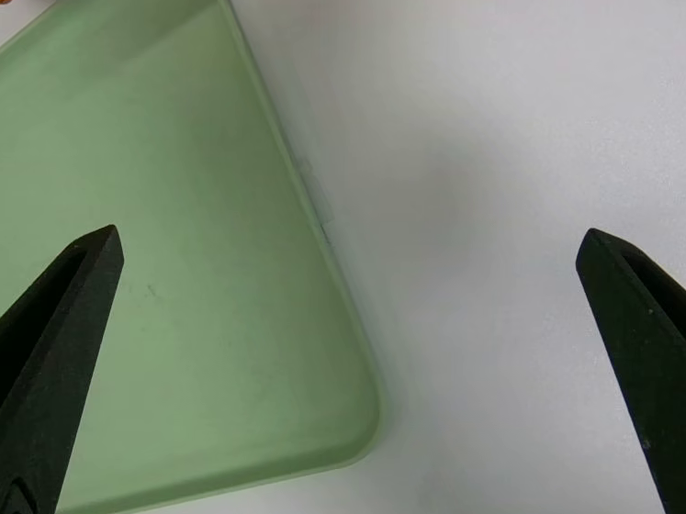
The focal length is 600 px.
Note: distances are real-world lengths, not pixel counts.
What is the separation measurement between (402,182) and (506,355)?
0.287 ft

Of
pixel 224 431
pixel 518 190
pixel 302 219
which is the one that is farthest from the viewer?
pixel 224 431

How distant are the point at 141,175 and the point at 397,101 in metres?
0.139

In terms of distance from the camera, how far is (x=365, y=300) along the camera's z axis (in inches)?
11.00

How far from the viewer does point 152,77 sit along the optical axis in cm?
29.7

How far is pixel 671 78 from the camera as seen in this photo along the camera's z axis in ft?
0.751

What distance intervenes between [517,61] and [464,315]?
10.6cm

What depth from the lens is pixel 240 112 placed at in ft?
0.934

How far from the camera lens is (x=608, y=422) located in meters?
0.252

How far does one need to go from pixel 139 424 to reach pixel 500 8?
0.279 m

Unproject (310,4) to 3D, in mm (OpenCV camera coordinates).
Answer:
(-15, -113, 268)

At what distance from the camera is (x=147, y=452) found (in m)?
0.332

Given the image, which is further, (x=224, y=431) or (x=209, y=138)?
(x=224, y=431)

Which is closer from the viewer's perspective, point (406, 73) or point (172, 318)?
point (406, 73)

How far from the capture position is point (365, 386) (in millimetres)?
283

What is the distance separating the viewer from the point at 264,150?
0.930 feet

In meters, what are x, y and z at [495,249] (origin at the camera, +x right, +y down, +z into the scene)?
(0.063, -0.003, 0.257)

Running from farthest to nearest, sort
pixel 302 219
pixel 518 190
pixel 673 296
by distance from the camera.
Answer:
1. pixel 302 219
2. pixel 518 190
3. pixel 673 296

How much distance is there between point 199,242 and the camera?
0.302m

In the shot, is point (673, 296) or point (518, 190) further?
point (518, 190)

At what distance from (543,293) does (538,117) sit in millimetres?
71

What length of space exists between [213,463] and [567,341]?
0.192 metres

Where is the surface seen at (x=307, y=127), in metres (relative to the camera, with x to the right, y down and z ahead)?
(-0.017, -0.060, 0.277)
